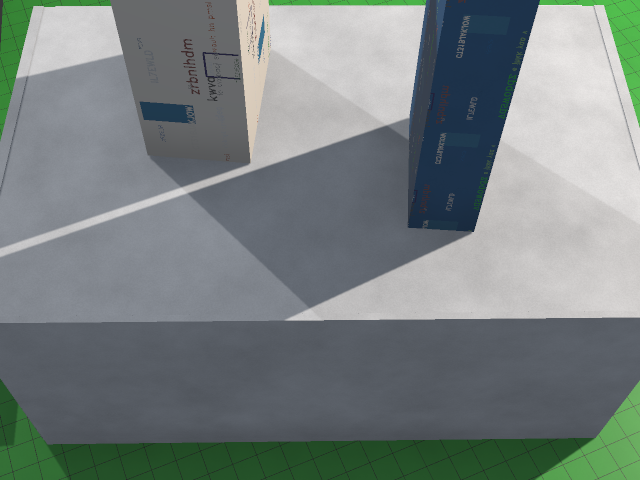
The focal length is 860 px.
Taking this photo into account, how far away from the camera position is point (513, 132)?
52.6 cm

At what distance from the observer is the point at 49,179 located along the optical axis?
1.647 feet

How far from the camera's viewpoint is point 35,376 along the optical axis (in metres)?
0.504

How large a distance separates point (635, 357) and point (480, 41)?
23.0 cm

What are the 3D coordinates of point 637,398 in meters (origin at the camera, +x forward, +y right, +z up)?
(0.620, 0.229, -0.114)

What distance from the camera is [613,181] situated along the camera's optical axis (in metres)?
0.506

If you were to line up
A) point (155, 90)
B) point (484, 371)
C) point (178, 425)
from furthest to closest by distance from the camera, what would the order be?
point (178, 425) → point (484, 371) → point (155, 90)

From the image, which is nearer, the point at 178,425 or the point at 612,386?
the point at 612,386

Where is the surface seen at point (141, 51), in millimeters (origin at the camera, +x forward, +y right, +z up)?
(441, -91, 97)

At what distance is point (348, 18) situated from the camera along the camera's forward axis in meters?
0.581

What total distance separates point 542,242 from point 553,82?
0.125 meters

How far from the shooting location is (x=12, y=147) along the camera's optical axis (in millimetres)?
515

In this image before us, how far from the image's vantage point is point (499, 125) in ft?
1.343

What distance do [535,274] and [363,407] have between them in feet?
0.491

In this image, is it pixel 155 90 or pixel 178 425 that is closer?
pixel 155 90

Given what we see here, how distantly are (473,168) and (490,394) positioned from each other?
0.168 metres

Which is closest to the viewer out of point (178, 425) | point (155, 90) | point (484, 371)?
point (155, 90)

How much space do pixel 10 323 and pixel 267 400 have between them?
0.547 feet

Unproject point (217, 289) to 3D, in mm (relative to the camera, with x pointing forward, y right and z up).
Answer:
(462, -55, -27)

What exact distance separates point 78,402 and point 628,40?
1.987 feet

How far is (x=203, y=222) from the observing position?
0.486m

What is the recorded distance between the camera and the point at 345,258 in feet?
1.556
